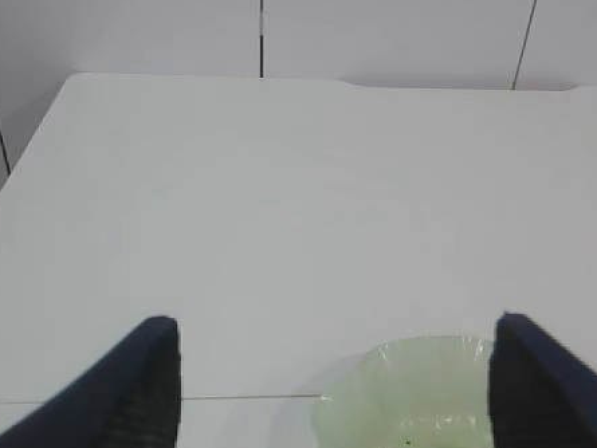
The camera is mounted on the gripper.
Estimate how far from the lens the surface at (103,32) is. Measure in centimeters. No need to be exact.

roughly 92 cm

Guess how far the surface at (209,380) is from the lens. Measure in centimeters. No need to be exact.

roughly 53 cm

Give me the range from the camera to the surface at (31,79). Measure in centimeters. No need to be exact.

roughly 96 cm

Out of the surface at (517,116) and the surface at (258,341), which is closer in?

the surface at (258,341)

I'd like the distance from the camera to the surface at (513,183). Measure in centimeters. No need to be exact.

roughly 78 cm

